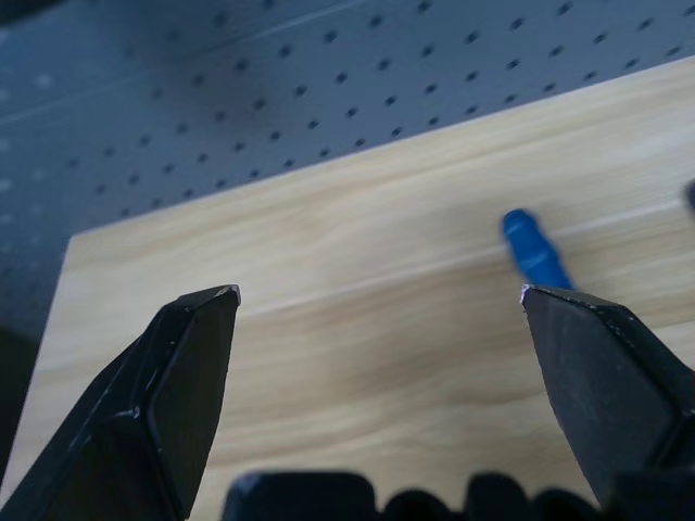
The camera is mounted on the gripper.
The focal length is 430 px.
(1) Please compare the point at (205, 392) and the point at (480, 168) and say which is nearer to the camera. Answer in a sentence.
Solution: Pretty sure it's the point at (205, 392).
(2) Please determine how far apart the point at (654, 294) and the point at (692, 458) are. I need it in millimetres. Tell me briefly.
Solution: approx 166 millimetres
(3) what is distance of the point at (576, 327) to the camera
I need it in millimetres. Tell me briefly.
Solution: About 81 millimetres.
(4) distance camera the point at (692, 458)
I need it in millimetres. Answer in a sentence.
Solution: It's roughly 61 millimetres from the lens.
